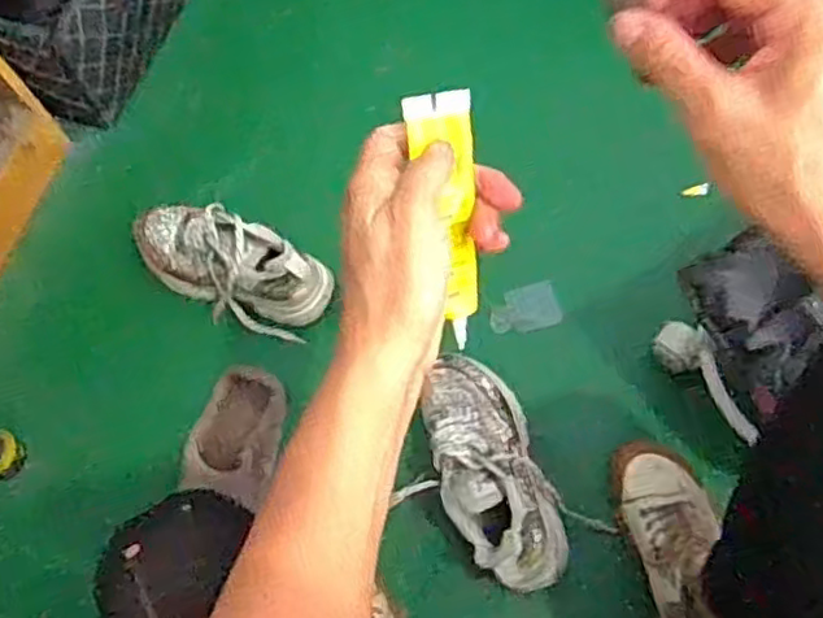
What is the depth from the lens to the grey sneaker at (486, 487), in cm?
81.5
